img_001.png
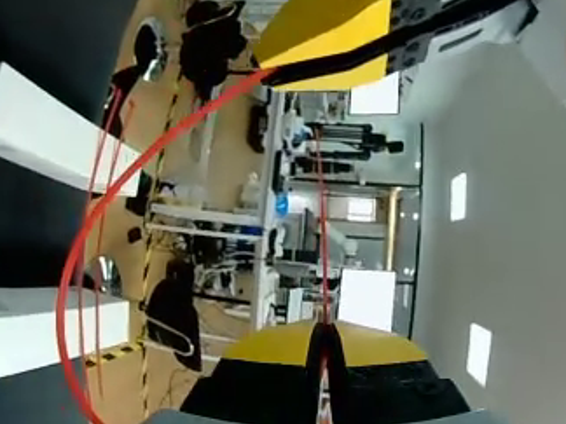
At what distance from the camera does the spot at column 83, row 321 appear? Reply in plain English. The depth is 0.39 m.
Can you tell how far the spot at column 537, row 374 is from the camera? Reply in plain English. About 2.02 m from the camera.
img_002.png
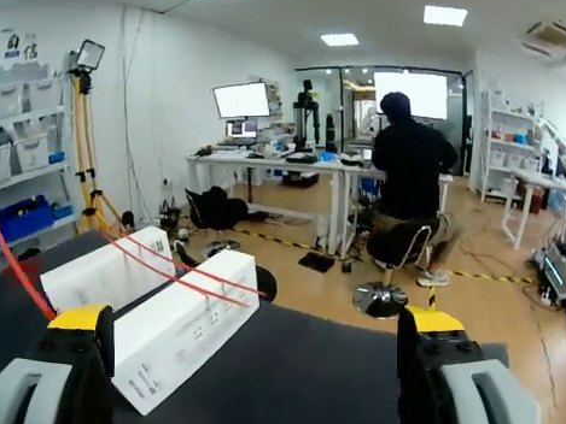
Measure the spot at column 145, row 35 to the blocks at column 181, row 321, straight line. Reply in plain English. I get 3.18 m.
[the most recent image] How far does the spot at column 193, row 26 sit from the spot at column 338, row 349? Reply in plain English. Around 3.85 m.
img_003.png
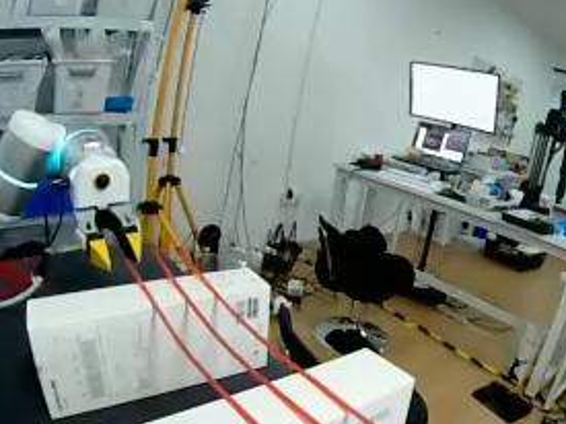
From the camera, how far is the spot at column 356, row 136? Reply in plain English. 3.40 m from the camera.
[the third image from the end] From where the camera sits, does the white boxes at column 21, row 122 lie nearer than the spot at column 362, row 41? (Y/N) N
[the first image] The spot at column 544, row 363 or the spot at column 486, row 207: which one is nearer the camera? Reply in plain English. That would be the spot at column 544, row 363.
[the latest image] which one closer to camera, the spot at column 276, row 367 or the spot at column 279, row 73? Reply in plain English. The spot at column 276, row 367, I think.
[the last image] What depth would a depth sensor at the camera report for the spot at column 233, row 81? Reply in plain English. Roughly 2.68 m.
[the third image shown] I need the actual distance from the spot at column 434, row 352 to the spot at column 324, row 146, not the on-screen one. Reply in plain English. Approximately 1.79 m.
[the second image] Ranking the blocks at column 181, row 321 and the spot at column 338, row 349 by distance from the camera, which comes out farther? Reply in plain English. That would be the spot at column 338, row 349.
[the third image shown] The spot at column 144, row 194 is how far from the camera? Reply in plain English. The spot at column 144, row 194 sits about 2.03 m away.
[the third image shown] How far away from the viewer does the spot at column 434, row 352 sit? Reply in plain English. Maybe 1.98 m.
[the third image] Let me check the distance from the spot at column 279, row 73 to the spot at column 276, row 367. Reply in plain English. Close to 2.59 m.
